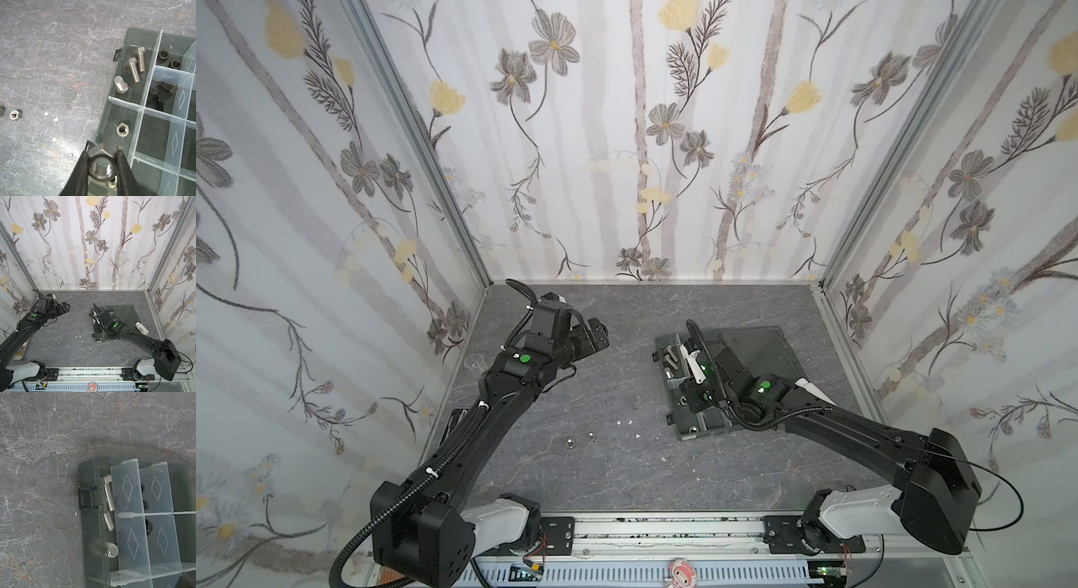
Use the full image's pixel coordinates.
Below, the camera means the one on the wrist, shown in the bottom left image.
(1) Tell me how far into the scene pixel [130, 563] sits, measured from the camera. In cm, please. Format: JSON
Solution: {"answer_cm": 40.0}
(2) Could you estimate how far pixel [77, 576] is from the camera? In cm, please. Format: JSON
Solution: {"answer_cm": 37.4}
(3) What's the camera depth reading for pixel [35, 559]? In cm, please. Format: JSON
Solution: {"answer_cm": 33.5}
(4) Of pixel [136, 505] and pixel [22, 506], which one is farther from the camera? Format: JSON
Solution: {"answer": "pixel [136, 505]"}
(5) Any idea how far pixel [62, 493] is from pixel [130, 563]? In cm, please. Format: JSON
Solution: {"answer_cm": 12.7}
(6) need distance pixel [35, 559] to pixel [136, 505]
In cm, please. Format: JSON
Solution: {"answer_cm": 15.1}
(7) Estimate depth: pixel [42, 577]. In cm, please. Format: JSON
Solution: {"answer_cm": 34.0}
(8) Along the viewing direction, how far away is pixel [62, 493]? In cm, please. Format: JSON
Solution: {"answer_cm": 37.0}
